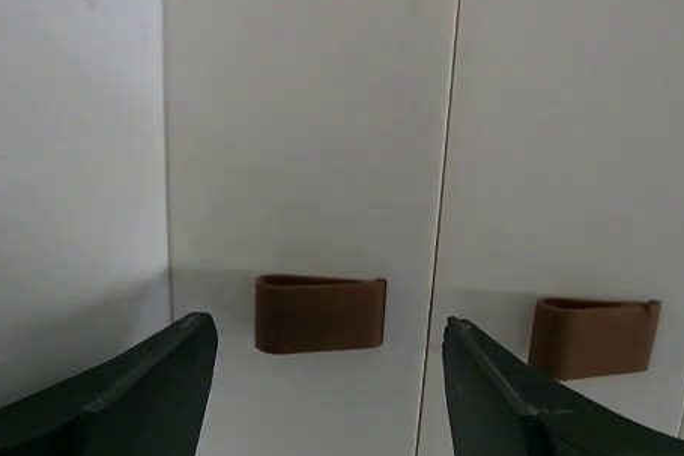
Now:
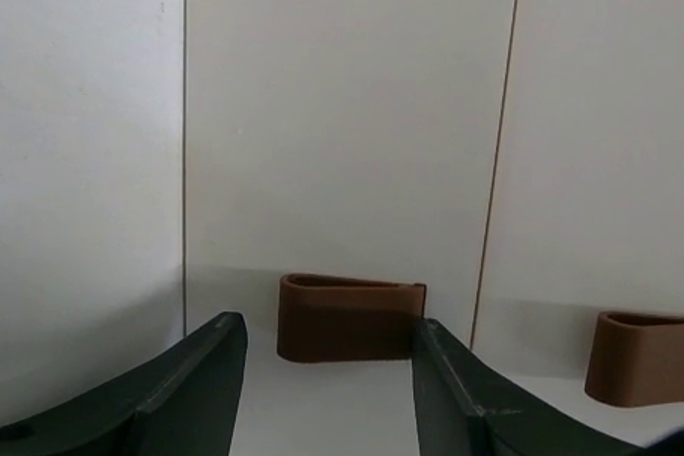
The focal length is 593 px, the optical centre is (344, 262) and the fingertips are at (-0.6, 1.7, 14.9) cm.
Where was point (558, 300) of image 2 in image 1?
[503, 288]
